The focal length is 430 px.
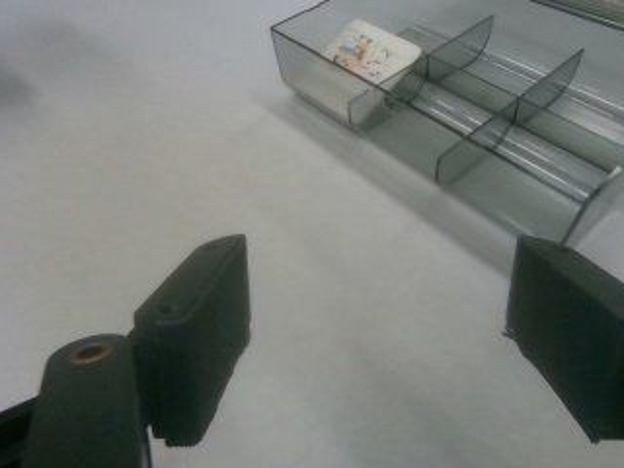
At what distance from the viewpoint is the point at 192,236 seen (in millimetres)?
208

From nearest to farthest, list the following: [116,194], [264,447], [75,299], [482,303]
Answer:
[264,447], [482,303], [75,299], [116,194]

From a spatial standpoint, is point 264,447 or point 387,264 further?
point 387,264

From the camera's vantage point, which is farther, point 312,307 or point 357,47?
point 357,47

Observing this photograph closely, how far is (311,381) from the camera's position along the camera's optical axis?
6.28 inches

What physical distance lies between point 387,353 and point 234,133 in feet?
0.511

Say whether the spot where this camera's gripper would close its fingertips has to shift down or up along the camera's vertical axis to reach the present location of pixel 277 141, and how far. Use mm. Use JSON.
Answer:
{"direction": "up", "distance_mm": 59}

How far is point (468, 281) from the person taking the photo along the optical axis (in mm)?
175

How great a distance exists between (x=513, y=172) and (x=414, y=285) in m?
0.082

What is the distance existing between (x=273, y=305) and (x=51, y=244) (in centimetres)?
12.0

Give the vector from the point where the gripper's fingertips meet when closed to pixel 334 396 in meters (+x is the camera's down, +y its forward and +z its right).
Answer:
(0.053, 0.043, -0.009)

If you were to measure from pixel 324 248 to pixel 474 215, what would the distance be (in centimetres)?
7.3

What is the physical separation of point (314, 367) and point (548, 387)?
0.086 m

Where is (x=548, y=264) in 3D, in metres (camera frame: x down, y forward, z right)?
(0.006, 0.080, 0.047)

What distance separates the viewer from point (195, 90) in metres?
0.282

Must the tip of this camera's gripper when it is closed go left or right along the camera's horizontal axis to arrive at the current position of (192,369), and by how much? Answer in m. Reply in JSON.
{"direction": "left", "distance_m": 0.036}

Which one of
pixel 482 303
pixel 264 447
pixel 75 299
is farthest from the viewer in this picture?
pixel 75 299

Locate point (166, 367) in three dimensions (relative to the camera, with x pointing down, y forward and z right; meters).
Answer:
(0.021, 0.068, -0.023)

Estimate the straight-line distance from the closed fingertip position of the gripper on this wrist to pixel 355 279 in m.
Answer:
0.071

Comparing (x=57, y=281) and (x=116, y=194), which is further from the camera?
(x=116, y=194)

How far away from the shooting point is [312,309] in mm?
177

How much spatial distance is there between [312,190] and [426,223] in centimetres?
5.9

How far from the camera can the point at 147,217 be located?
219mm

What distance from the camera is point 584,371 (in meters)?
0.071

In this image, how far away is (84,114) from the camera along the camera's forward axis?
0.282 meters

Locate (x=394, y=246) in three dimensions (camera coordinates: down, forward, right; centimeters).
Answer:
(0.6, 18.8, 3.7)

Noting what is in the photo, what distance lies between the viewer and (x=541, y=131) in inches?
8.59
